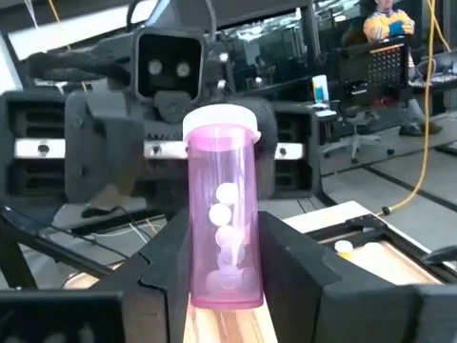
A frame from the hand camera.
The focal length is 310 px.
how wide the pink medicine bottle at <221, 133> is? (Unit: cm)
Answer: 2.1 centimeters
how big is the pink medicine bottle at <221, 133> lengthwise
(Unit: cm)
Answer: 6.4 centimeters
